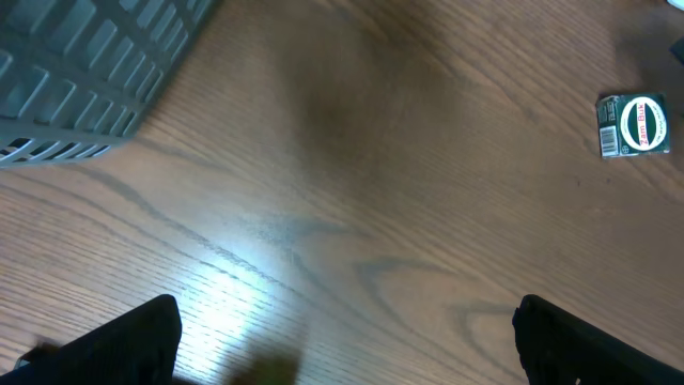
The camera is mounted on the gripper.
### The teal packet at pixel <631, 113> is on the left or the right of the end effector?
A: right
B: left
A

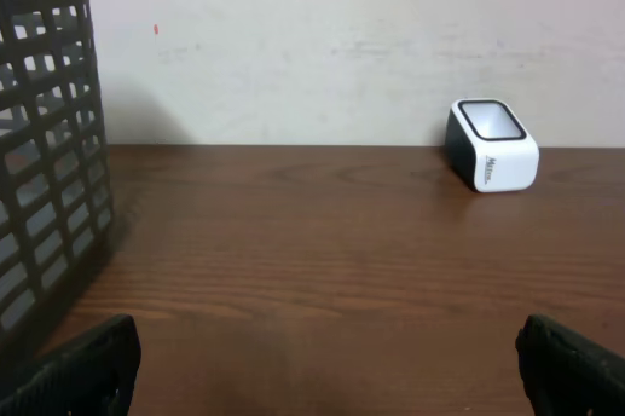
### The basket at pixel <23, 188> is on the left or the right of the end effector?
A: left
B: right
A

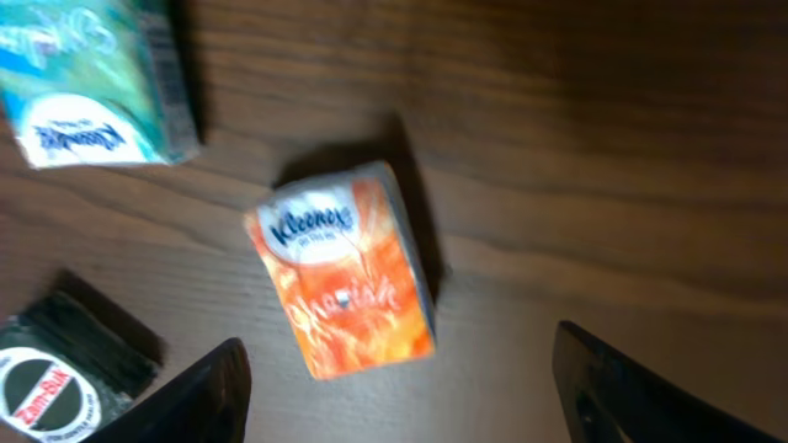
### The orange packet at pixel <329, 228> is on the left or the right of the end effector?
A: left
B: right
A

